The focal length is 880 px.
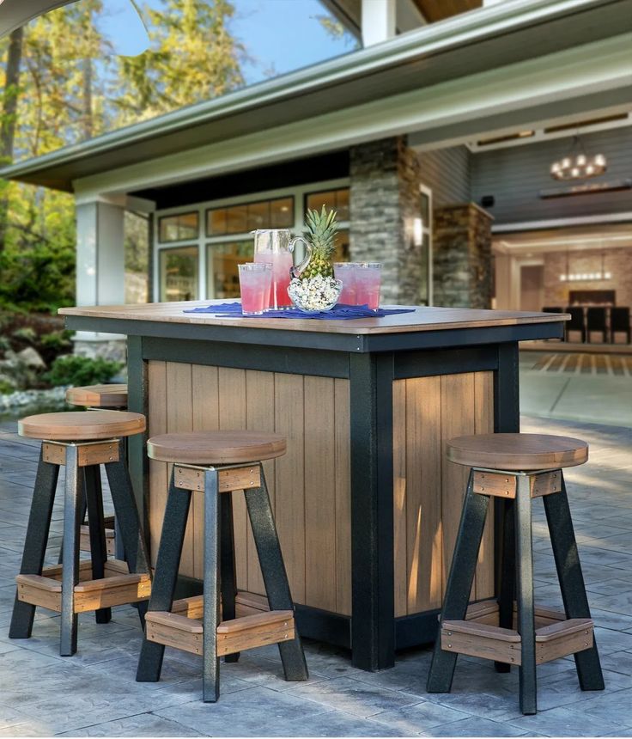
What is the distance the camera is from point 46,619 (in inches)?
123

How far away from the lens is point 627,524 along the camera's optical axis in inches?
174

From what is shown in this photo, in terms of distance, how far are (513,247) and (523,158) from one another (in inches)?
275

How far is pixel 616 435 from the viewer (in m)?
7.21

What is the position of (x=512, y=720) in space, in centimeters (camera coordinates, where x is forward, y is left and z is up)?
(219, -49, -87)

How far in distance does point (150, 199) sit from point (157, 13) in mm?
6437

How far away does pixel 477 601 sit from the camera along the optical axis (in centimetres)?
279

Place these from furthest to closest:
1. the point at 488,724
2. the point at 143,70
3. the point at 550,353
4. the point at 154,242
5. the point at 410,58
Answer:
the point at 143,70, the point at 550,353, the point at 154,242, the point at 410,58, the point at 488,724

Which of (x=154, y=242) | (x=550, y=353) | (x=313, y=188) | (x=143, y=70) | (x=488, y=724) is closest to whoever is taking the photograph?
(x=488, y=724)

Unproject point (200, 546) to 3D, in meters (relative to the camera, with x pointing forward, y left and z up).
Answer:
(3.03, 0.40, -0.60)

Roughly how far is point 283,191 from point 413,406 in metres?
9.40

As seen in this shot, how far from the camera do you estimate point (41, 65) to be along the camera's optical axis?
21.2 m

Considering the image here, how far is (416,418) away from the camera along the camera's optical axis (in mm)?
2648

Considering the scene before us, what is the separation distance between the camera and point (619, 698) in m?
2.35

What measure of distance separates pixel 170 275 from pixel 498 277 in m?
12.2

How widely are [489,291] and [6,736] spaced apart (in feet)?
41.4

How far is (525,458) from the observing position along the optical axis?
2248mm

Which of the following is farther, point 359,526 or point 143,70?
point 143,70

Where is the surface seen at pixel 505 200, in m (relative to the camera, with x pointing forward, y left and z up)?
(15.17, -3.25, 2.90)

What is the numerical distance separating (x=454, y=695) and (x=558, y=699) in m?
0.27

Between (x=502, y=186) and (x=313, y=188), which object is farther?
(x=502, y=186)

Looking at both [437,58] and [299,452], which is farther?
[437,58]

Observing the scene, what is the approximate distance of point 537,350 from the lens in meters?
17.4
